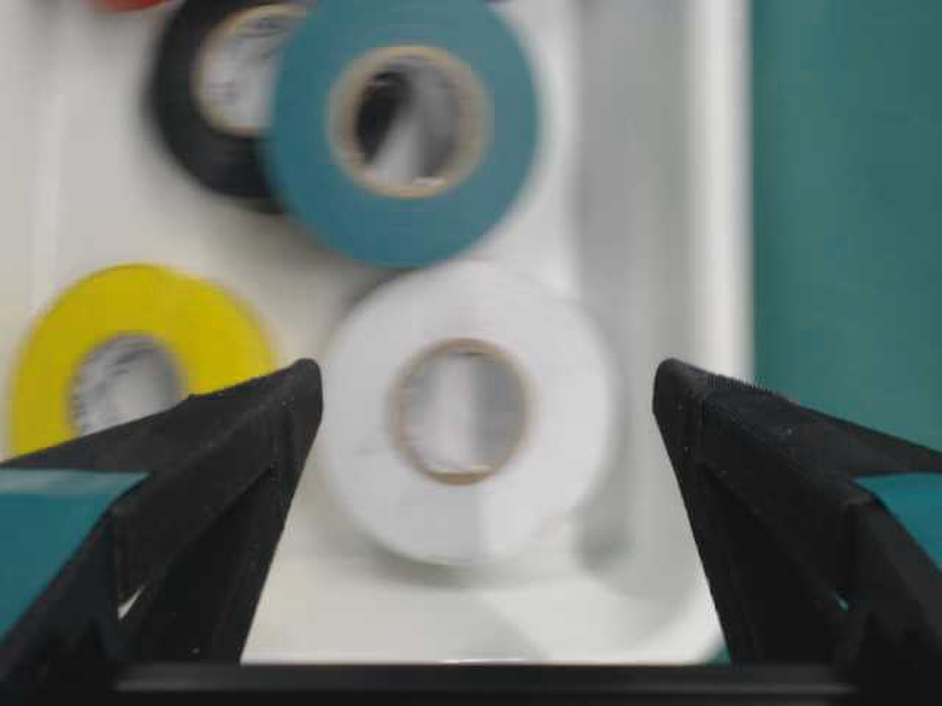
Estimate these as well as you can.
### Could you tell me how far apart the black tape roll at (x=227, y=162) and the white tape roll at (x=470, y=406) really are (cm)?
9.2 cm.

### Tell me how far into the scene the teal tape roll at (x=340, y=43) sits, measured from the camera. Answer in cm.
22.2 cm.

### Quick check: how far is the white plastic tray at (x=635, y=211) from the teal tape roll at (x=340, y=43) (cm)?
8.4 cm.

